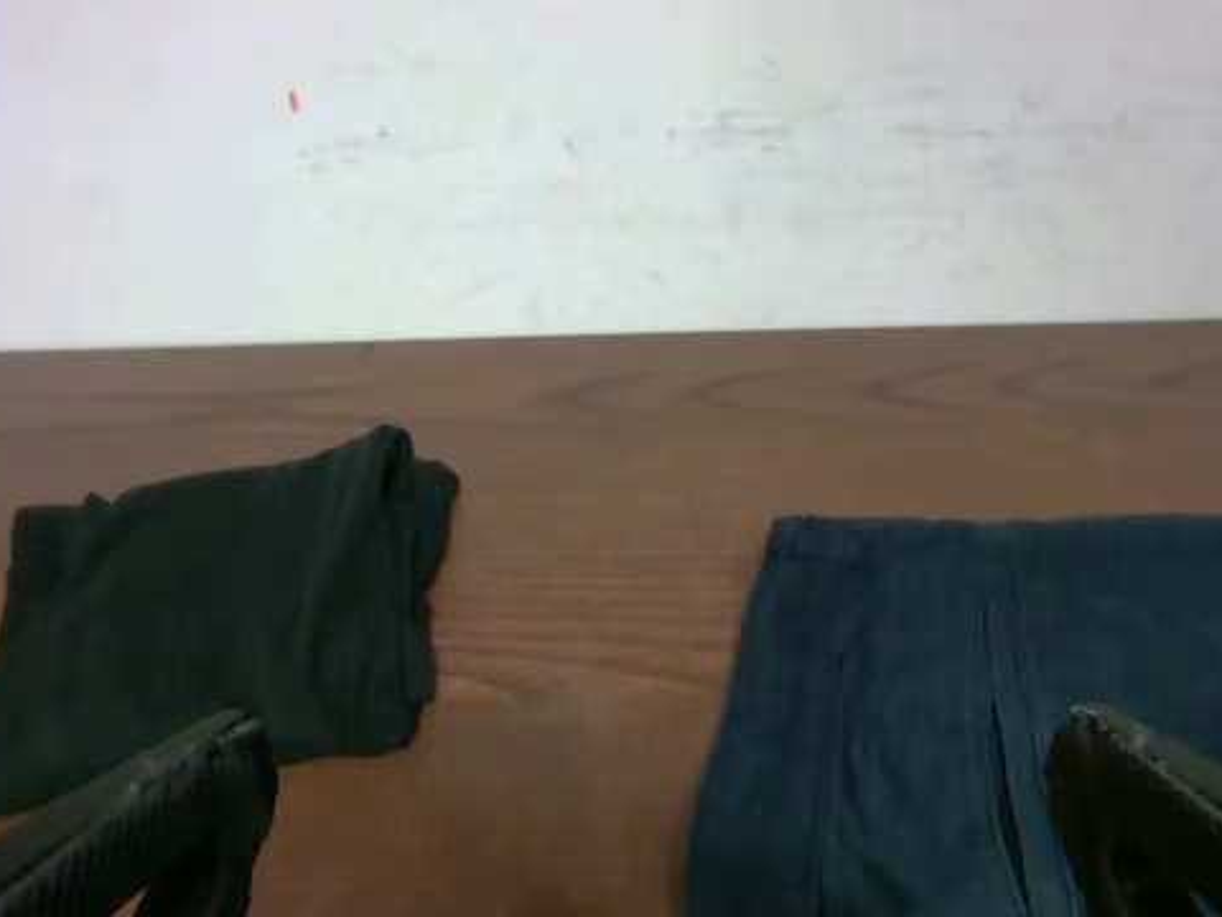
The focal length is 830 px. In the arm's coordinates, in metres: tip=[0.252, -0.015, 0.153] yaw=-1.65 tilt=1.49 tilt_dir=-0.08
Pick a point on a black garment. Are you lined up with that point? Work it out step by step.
Black garment: pixel (215, 594)
Going straight down, the gripper lands: below the image
Offset right in the image ≈ -0.184 m
Offset up in the image ≈ 0.198 m
Image right, in the arm's axes = (cos(yaw), sin(yaw)) = (cos(-1.65), sin(-1.65)) = (-0.079, -0.997)
Image up, in the arm's axes = (-sin(yaw), cos(yaw)) = (0.997, -0.079)
Move = offset right · image right + offset up · image up = -0.184 · (-0.079, -0.997) + 0.198 · (0.997, -0.079) = (0.212, 0.168) m
Goal = tip + move = (0.252, -0.015) + (0.212, 0.168) = (0.464, 0.153) m
Length of the move = √(0.212² + 0.168²) = 0.270 m
Lined up (within 0.02 m)? 0.270 ≥ 0.02, so no
